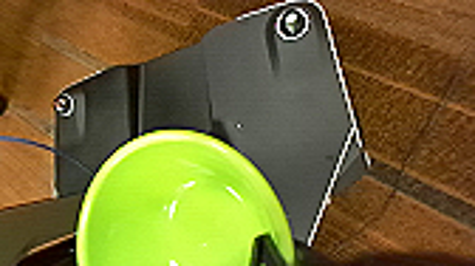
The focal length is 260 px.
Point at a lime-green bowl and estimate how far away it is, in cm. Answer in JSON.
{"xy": [179, 205], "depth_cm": 17.2}
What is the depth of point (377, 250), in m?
0.620
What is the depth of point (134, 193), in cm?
15.3
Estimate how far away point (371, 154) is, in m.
0.628
